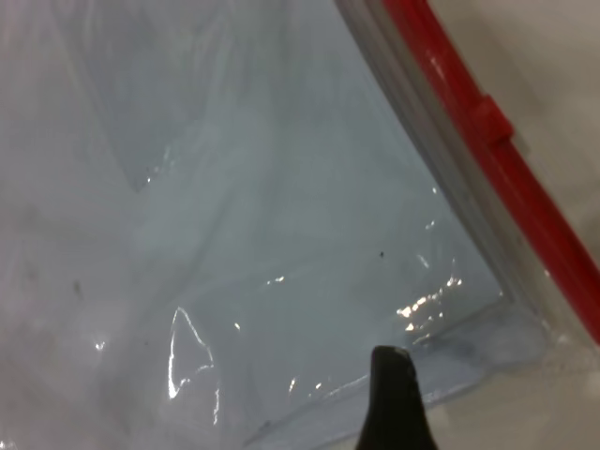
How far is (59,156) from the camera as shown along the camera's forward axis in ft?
0.763

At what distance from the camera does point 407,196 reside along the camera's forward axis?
17.3 cm

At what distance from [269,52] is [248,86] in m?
0.013

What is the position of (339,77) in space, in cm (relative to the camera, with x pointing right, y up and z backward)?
(1.5, 4.9, -18.5)

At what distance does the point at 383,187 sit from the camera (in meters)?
0.177

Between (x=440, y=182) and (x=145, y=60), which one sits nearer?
(x=440, y=182)

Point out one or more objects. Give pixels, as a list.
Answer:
- zipper [497, 159]

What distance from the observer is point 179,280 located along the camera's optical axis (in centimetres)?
20.6

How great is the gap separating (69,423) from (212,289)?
0.083 m

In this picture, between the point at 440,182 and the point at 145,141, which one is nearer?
the point at 440,182

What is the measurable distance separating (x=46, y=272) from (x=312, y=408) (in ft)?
0.405

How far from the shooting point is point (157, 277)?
0.688ft

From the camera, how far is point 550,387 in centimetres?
15.6

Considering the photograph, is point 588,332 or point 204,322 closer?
point 588,332

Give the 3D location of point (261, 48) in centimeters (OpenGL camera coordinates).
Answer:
(-1.2, 6.3, -19.7)

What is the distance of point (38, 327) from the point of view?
23.2cm

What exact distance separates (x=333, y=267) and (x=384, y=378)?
76mm

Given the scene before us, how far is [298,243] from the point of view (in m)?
0.188
